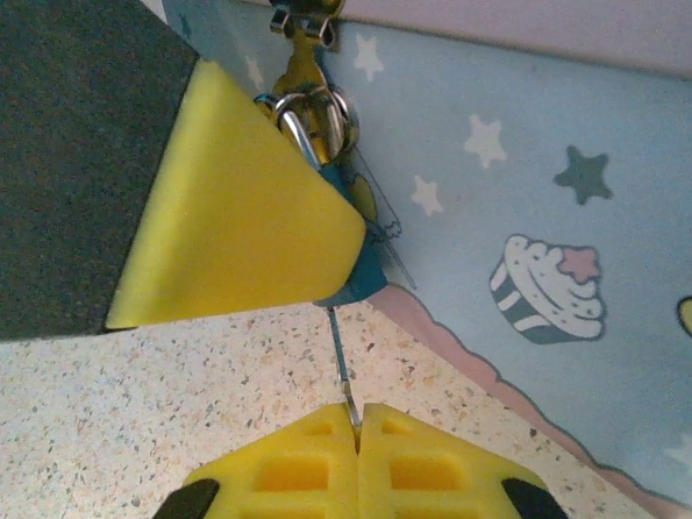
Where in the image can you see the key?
[341,362]

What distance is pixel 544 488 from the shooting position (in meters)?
0.061

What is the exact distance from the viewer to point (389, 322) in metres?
0.166

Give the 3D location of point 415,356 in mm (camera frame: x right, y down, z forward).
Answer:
(24, 33, 154)

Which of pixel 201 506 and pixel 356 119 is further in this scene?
pixel 356 119

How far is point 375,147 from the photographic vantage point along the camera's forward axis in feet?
0.272

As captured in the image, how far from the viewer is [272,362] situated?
0.178m

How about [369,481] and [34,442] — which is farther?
[34,442]

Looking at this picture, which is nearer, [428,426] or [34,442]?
[428,426]

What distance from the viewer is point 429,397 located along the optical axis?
0.476 feet

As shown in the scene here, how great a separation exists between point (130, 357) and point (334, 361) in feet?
0.350

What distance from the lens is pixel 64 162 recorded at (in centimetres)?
5.2

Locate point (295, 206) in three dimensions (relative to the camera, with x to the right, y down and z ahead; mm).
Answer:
(-8, -8, 69)

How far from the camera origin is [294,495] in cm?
6.1

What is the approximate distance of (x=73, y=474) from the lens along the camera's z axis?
0.618 feet

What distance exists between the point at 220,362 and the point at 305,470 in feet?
0.409

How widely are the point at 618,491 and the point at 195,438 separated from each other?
140 mm

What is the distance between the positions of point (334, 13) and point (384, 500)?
0.074 m

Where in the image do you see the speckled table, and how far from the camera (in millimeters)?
(154,384), 197 millimeters
